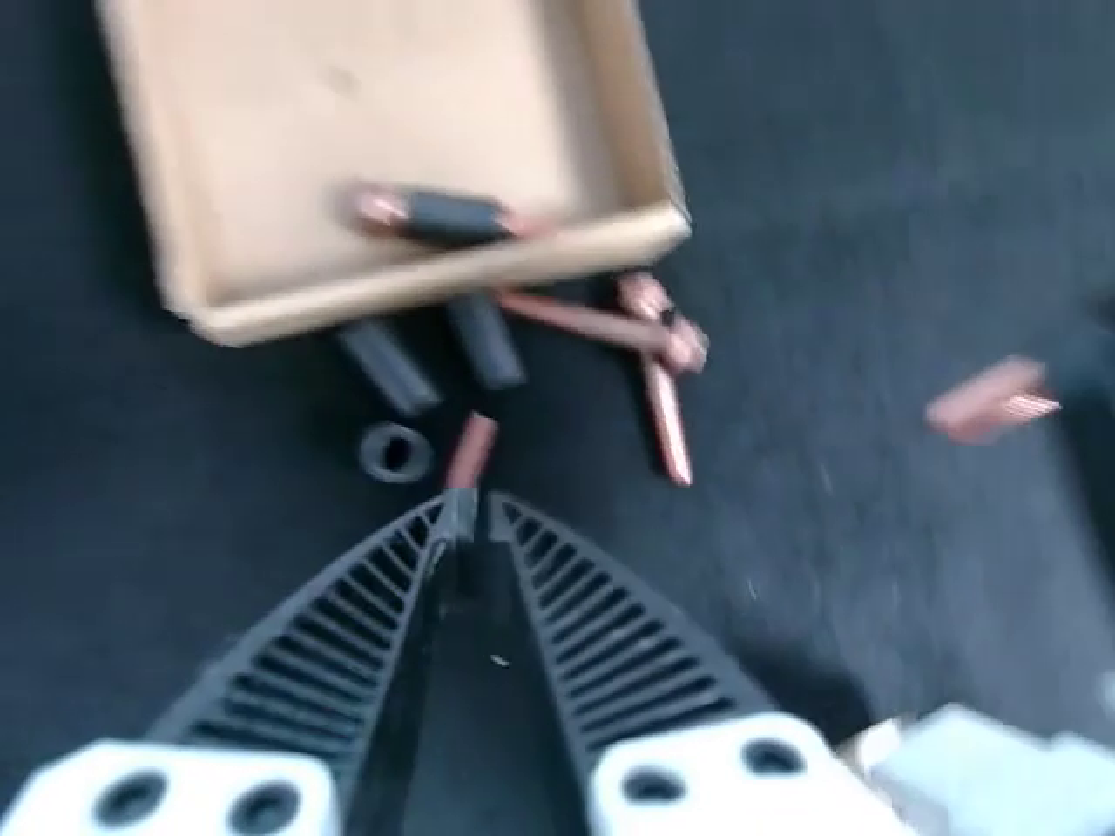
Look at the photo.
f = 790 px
The loose black sleeves near <387, 364> lies at roughly 26.1 cm from the camera.
End to end, the loose black sleeves near <387, 364> spans about 3.7 cm.
The estimated depth of the loose copper bolts near <666, 410> from the camera is 28.5 cm.
